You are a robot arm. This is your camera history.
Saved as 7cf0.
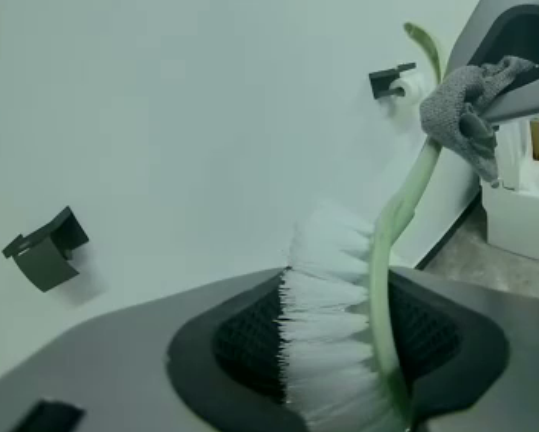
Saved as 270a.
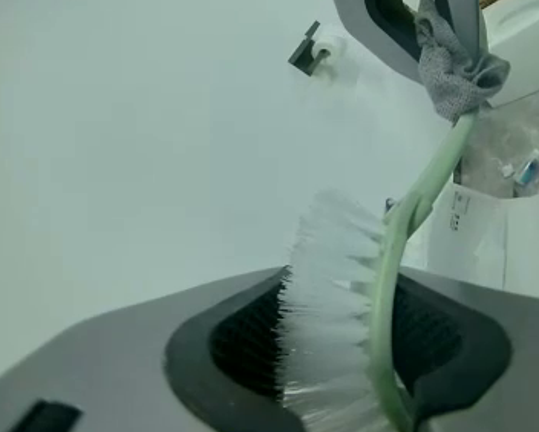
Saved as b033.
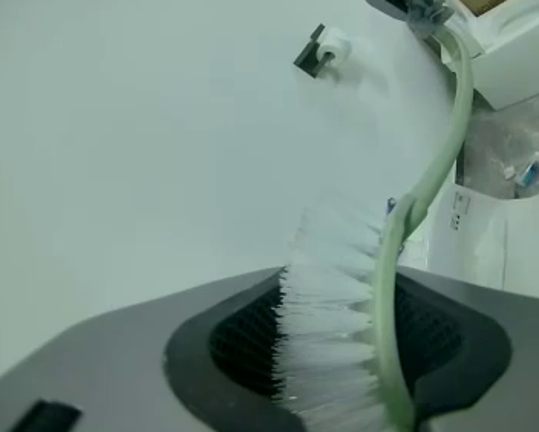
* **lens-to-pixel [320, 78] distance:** 721 millimetres
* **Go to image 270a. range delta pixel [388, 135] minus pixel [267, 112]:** 154 millimetres
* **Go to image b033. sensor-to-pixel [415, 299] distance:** 78 millimetres
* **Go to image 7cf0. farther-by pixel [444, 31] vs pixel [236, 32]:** 193 millimetres
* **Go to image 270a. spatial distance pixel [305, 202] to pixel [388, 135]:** 478 millimetres
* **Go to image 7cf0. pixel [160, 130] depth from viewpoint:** 524 millimetres
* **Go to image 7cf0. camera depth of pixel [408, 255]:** 1050 millimetres
